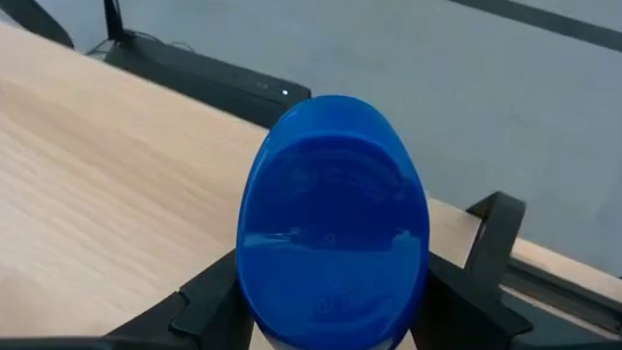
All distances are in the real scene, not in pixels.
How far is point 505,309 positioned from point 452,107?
124.9 centimetres

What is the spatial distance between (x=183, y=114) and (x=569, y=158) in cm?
128.0

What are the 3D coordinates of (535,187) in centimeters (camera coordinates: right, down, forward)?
(66.2, 3.9, 114.0)

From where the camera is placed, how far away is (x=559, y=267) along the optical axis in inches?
11.45

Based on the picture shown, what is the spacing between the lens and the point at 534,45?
1.276 metres

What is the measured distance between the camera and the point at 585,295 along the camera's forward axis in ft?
0.929

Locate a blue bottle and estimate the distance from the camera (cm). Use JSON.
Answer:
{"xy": [330, 230], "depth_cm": 7.6}

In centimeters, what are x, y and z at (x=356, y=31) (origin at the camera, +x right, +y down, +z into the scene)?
(15.3, -48.6, 131.3)

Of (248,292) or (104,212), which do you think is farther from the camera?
(104,212)

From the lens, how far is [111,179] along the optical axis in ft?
0.623

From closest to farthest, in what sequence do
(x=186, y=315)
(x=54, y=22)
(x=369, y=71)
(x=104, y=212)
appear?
(x=186, y=315), (x=104, y=212), (x=54, y=22), (x=369, y=71)

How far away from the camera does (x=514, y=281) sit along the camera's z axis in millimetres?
291

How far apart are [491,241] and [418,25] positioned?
1312 mm

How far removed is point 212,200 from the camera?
0.184m

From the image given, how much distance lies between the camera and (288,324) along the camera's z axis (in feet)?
0.241

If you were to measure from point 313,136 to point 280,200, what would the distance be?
0.57 inches

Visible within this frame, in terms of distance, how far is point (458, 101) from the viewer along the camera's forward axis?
1.227m

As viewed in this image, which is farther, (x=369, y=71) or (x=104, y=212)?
(x=369, y=71)
